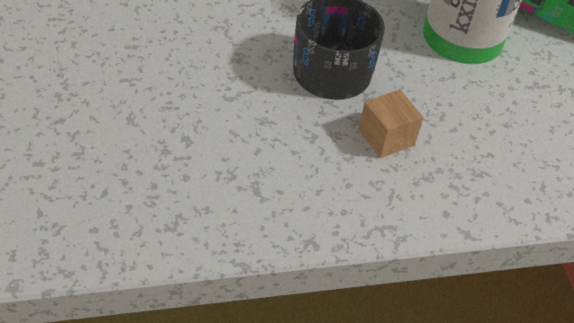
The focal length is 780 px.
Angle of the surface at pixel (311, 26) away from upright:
2°
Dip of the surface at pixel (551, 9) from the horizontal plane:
90°
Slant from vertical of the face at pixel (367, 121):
0°
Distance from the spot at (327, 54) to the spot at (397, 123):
6 cm
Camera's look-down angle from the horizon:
50°
